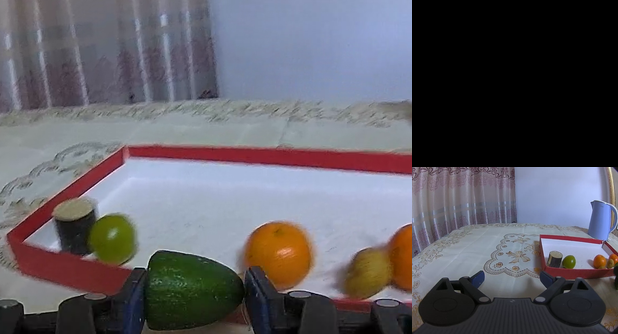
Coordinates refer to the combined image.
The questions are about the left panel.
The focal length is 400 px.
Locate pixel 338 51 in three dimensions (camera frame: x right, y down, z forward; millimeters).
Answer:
(386, -341, 1101)

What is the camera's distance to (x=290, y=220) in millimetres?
312

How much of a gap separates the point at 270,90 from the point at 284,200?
101.7 centimetres

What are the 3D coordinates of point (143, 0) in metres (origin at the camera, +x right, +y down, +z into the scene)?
(-0.202, -0.551, 1.234)

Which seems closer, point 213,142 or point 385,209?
point 385,209

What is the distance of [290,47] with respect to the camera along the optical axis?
120.0 centimetres

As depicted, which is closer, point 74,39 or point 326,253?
point 326,253

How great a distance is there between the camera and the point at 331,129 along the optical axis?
1.707 feet

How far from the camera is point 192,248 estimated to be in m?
0.286

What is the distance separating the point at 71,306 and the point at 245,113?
1.817 ft

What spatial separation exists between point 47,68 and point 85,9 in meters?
0.202

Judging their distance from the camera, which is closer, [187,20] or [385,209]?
[385,209]

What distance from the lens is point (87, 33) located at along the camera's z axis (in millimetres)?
1070

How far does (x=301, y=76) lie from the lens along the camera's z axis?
3.970ft

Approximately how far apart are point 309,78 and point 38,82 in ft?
2.643

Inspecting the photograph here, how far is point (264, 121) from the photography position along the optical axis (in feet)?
1.872

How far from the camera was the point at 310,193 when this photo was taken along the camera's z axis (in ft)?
1.135
